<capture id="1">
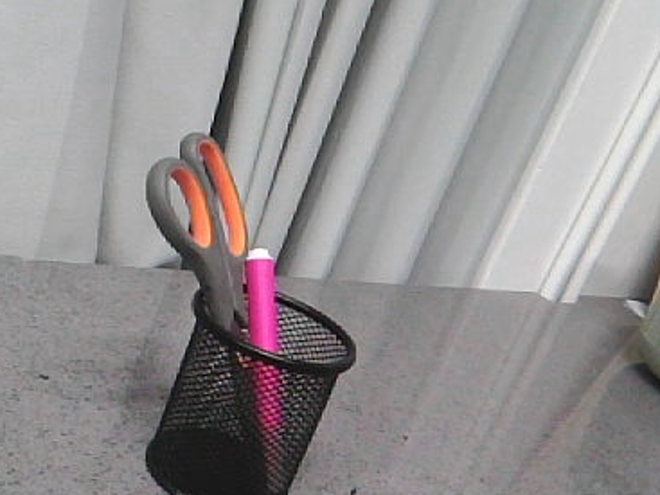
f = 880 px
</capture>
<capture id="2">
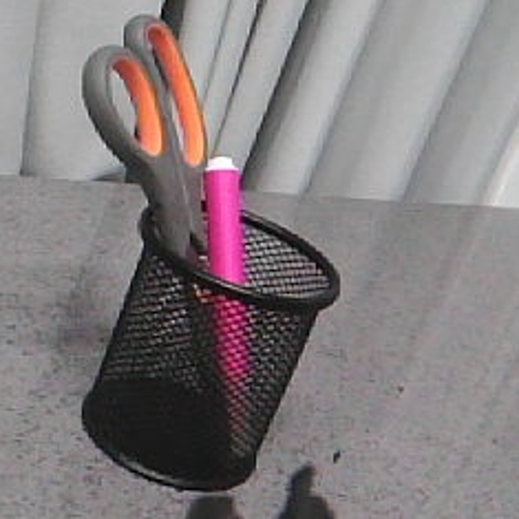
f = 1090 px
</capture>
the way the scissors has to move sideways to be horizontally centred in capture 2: right.
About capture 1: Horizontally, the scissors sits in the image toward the left.
